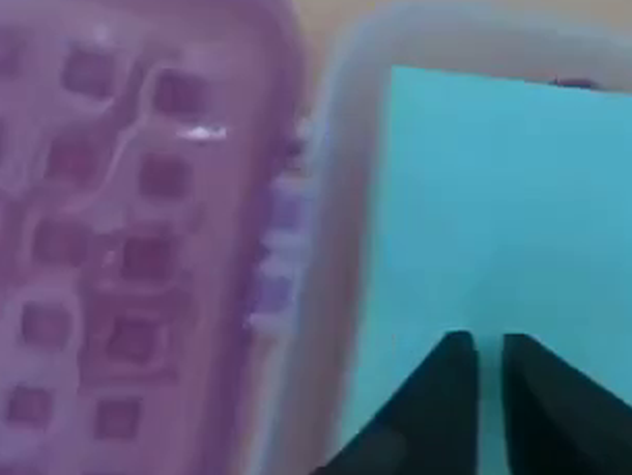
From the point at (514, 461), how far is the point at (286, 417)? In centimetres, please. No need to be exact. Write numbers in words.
six centimetres
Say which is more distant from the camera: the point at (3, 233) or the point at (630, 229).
the point at (3, 233)
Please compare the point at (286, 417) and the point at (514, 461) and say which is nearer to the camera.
the point at (514, 461)
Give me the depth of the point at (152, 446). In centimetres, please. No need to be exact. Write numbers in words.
fifteen centimetres
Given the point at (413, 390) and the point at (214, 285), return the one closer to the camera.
the point at (413, 390)
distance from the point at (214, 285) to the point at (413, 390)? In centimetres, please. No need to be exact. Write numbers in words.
seven centimetres
